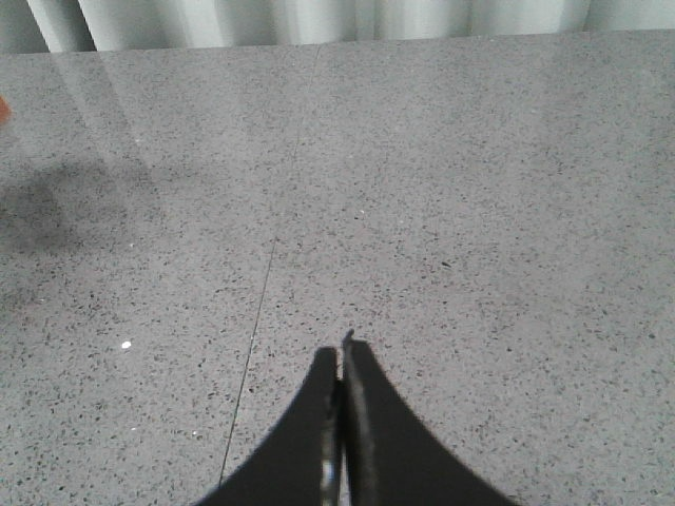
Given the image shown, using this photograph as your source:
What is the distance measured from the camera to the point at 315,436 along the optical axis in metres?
0.077

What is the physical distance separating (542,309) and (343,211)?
0.159 m

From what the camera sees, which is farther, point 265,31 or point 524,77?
point 265,31

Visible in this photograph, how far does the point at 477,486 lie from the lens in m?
0.064

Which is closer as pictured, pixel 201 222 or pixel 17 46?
pixel 201 222

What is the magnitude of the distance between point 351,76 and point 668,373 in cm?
40.5

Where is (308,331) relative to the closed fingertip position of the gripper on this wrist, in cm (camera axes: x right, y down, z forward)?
(-1.9, 2.5, 20.7)

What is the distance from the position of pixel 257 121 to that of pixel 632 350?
0.366 metres

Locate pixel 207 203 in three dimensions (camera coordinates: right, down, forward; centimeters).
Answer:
(-10.3, -3.0, 42.0)

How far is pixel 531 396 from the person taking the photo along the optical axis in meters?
0.283

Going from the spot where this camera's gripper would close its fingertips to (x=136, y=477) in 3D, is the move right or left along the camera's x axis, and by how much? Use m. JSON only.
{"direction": "left", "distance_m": 0.104}

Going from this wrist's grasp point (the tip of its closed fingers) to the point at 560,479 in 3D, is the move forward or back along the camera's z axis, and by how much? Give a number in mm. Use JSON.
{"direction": "forward", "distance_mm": 136}

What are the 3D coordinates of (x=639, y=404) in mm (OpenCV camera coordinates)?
(161, 86, 276)

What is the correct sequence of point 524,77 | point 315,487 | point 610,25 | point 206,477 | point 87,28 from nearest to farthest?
point 315,487 < point 206,477 < point 524,77 < point 610,25 < point 87,28

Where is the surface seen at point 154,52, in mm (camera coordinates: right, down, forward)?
(-219, -230, 637)

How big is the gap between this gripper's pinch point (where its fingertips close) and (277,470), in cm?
4.9

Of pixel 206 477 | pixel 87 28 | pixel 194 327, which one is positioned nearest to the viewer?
pixel 206 477

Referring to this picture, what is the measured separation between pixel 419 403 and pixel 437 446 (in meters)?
0.221

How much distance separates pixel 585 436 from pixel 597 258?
13.1 cm

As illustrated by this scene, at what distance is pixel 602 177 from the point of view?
0.409 m

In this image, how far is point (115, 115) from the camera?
0.533 meters

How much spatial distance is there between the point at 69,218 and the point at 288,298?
20.5 centimetres

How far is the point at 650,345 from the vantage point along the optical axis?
0.988ft

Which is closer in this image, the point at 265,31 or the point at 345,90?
the point at 345,90

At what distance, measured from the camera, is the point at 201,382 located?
30.4cm

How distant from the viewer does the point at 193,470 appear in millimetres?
267

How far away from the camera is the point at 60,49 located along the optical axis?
65.9 centimetres
